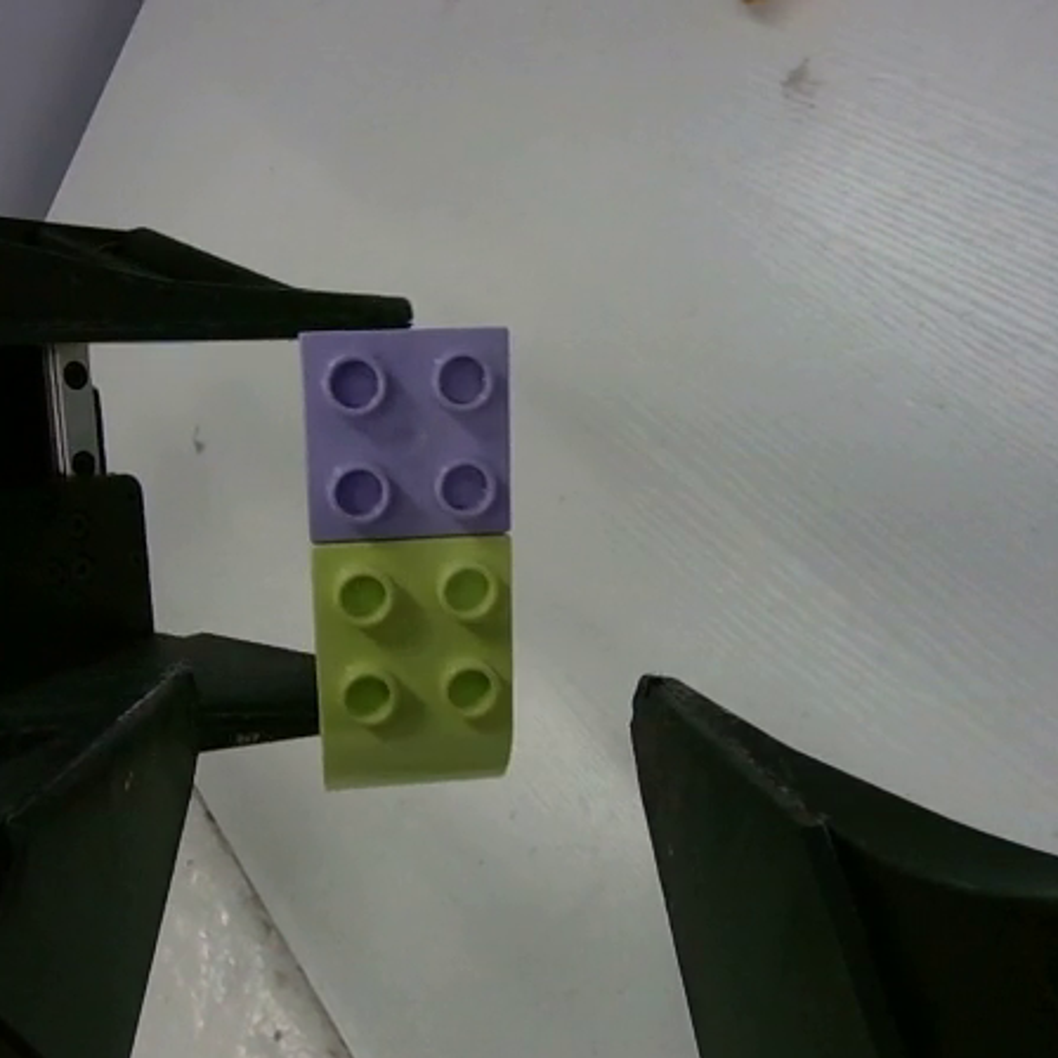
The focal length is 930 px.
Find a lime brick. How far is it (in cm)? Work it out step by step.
Location: (414, 664)
Endpoints: (318, 665), (512, 657)
Size in the image = √((512 - 318)² + (665 - 657)²) = 194 px
Real size ≈ 3.1 cm
Distance = focal length · real size / size in the image = 930 · 3.1 / 194 = 14.9 cm
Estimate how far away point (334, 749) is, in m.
0.15
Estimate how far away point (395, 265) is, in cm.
46.3
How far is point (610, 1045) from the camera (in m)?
0.35
